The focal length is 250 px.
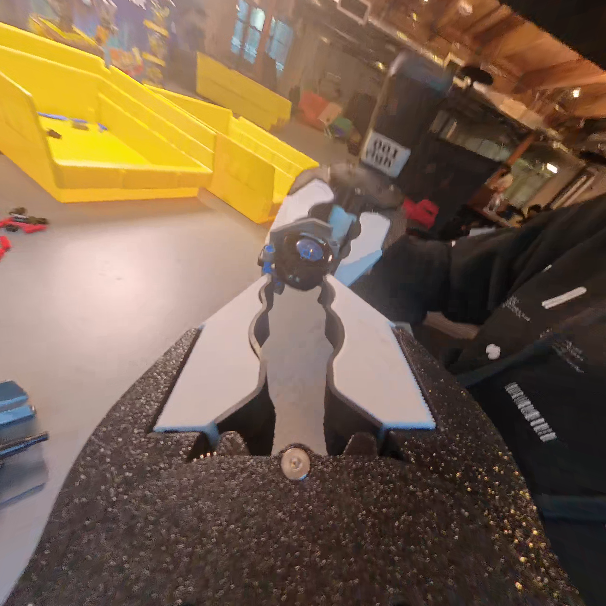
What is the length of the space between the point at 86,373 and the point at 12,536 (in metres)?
0.083

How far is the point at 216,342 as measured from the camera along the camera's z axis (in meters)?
0.088

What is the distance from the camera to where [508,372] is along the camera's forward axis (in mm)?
221

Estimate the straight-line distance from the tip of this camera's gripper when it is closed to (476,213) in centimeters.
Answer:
405.8

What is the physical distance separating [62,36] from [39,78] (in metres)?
0.080

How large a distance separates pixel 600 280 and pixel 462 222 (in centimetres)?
377.1

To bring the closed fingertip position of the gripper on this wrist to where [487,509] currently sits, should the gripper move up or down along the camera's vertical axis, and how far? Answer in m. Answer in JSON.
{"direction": "down", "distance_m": 0.054}

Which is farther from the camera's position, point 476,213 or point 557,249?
point 476,213

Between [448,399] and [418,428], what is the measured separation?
1.4 centimetres

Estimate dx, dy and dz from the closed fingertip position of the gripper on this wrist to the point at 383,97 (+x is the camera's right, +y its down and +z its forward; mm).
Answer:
(60, -139, 37)

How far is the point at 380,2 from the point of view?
4.097 m

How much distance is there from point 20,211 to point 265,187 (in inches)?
11.12

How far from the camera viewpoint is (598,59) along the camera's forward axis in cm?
281.6

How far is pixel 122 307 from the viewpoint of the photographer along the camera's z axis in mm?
222

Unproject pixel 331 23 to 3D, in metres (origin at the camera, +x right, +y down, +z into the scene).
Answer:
(0.458, -4.430, 4.034)

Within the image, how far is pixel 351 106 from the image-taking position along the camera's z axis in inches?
152.92

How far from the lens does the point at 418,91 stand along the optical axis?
175 millimetres

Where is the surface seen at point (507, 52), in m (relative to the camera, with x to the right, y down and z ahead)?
(3.326, -4.082, 4.138)

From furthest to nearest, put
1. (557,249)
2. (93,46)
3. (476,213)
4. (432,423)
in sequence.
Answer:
(476,213) → (93,46) → (557,249) → (432,423)

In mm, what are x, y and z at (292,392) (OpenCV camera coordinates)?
(-9, 81, 228)

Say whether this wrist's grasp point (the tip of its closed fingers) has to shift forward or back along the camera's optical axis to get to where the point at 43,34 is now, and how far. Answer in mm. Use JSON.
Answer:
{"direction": "forward", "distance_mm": 231}

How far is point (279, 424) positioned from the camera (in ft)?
0.661

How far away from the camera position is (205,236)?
35.6 centimetres

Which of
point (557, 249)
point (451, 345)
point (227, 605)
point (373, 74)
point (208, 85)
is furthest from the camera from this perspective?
point (373, 74)

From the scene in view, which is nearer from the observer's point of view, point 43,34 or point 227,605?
point 227,605

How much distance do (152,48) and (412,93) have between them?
58.9cm
